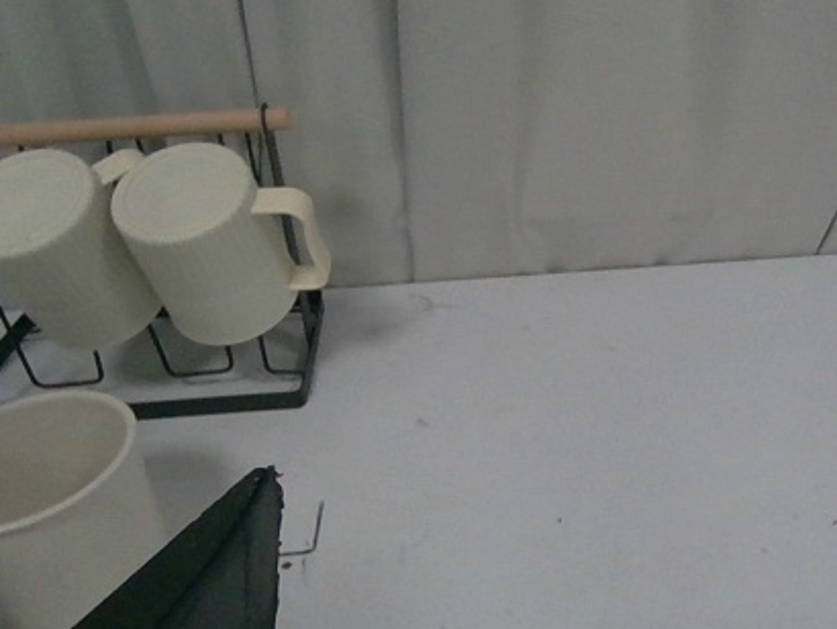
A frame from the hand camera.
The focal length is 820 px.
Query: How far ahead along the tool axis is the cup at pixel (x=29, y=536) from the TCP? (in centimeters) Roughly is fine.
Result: about 16 centimeters
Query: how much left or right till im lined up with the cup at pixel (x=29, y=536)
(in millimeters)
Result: left 204 millimeters
